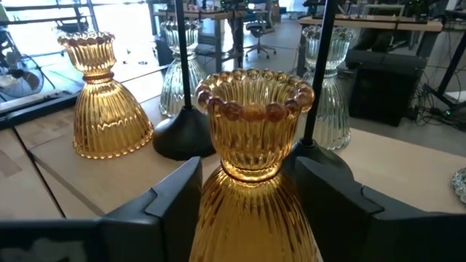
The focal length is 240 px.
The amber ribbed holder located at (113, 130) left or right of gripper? left
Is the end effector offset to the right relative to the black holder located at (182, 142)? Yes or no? yes
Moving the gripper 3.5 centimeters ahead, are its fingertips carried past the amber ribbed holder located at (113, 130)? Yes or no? no
